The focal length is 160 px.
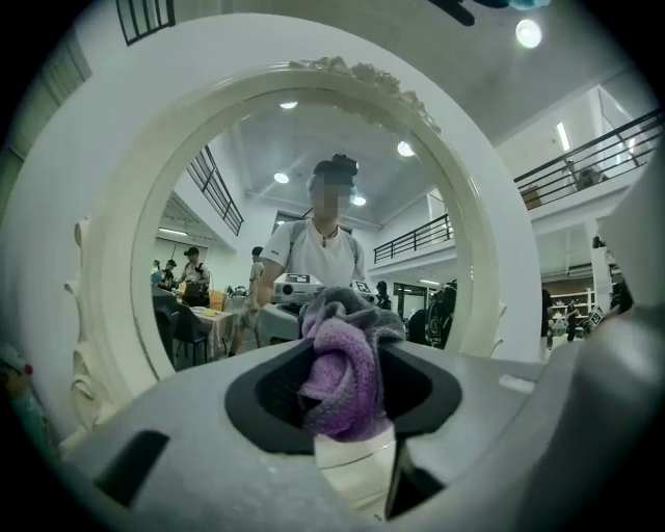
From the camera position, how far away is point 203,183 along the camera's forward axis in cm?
261.2

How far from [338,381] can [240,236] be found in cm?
647.6

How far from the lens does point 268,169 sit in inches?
177.48

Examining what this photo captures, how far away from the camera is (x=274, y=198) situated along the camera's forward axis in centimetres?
608.6

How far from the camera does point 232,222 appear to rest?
4.746m

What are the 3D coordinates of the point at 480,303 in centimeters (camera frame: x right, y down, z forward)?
(23.2, 6.4, 19.7)

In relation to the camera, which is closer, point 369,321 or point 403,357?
point 403,357

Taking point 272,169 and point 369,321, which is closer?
point 369,321

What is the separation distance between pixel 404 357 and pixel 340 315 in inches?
1.82

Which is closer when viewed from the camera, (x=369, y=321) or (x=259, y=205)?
(x=369, y=321)

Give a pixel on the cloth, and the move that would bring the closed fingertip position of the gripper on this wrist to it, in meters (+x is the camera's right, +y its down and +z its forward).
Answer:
(342, 373), offset (-0.005, 0.004, -0.037)

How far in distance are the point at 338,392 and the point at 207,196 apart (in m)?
4.533

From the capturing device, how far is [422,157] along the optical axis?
0.259 m

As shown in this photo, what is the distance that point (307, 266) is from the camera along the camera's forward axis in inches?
23.53

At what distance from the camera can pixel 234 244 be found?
199.92 inches

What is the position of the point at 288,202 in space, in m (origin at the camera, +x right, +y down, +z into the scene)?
(-2.040, -2.651, 6.244)

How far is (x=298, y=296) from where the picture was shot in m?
0.279

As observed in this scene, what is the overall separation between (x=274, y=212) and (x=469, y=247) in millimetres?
6708

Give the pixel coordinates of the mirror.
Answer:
[240,197]
